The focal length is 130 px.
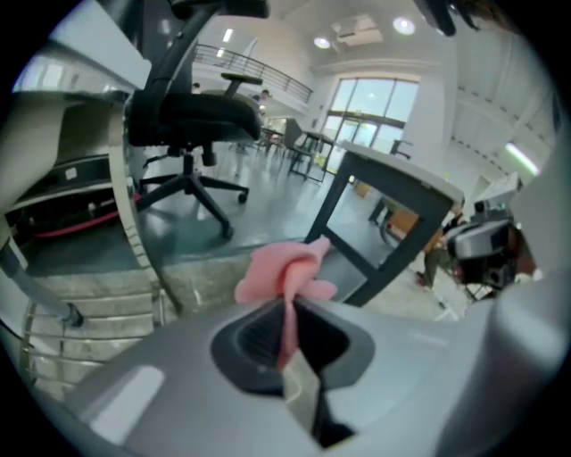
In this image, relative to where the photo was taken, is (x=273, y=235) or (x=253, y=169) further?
(x=253, y=169)

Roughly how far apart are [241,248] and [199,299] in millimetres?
325

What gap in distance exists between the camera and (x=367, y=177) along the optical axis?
0.367 metres

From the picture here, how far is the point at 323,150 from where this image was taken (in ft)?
15.286

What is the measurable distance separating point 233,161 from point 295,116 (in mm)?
5366

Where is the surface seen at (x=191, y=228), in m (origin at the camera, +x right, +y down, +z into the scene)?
(-0.372, -0.011, 0.458)

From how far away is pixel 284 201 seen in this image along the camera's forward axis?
99.0 centimetres

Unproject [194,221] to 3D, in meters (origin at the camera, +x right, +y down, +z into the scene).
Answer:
(-0.387, -0.041, 0.493)

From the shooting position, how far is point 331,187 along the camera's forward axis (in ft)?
1.624

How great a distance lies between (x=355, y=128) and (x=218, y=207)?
542.8cm

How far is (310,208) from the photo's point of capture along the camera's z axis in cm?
103.9

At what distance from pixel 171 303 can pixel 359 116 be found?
6018mm

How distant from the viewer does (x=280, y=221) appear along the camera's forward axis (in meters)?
0.724

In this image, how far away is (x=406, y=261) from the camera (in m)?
0.310

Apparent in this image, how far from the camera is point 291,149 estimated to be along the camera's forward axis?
5.565 ft

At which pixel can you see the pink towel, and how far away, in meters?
(284, 273), 0.111 meters

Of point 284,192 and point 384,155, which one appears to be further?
point 284,192

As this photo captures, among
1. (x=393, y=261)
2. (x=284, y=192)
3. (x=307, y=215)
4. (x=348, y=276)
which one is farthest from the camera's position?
(x=284, y=192)
